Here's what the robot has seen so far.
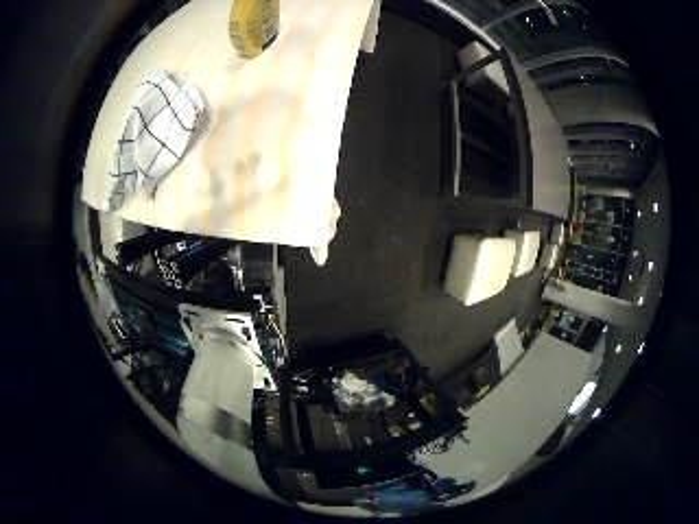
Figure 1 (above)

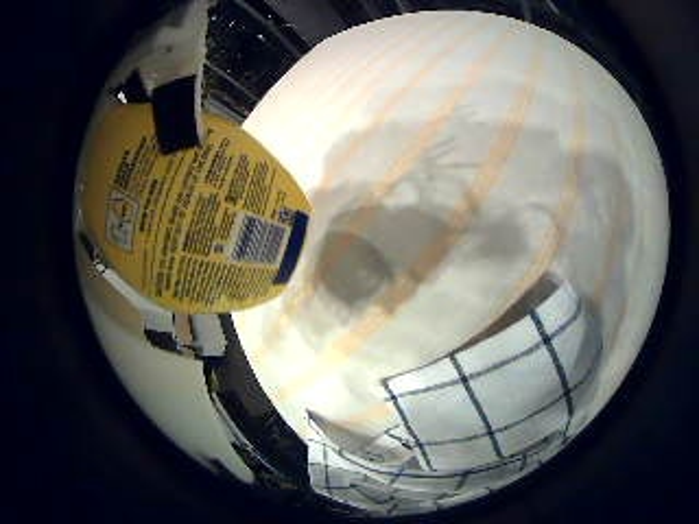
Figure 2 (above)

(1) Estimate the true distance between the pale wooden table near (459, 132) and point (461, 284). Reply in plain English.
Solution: About 126 millimeters.
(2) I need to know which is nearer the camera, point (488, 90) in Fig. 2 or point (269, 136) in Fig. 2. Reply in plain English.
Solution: Point (488, 90) in Fig. 2 is closer to the camera.
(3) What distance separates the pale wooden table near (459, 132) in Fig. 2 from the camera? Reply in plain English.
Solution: The pale wooden table near (459, 132) in Fig. 2 sits about 125 millimeters away.
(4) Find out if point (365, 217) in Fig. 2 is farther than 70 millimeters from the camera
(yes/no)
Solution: yes
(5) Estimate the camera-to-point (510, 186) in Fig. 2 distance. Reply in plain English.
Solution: Looks like 95 millimeters.
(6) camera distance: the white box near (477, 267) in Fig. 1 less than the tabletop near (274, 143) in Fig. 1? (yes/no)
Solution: no
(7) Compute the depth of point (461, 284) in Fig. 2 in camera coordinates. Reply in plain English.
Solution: Close to 93 millimeters.
